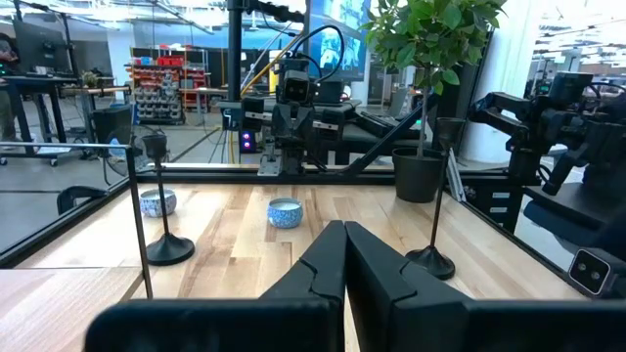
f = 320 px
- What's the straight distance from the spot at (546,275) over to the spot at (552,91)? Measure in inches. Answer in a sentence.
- distance from the spot at (546,275) to the spot at (552,91) is roughly 16 inches
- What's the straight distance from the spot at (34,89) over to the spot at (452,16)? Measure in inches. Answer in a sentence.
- distance from the spot at (34,89) to the spot at (452,16) is roughly 157 inches
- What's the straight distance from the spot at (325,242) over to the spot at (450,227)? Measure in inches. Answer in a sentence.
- distance from the spot at (325,242) to the spot at (450,227) is roughly 24 inches
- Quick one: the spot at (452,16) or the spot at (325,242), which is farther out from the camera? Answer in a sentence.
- Of the pair the spot at (325,242) and the spot at (452,16), the one farther out is the spot at (452,16).
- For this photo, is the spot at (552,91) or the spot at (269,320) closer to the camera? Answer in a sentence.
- Between the spot at (552,91) and the spot at (269,320), the one more in the foreground is the spot at (269,320).
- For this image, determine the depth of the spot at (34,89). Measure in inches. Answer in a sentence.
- The camera is separated from the spot at (34,89) by 121 inches.
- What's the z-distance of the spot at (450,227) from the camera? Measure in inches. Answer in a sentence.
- The spot at (450,227) sits 25 inches from the camera.
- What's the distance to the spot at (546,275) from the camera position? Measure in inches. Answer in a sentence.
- The camera sees the spot at (546,275) at a depth of 20 inches.
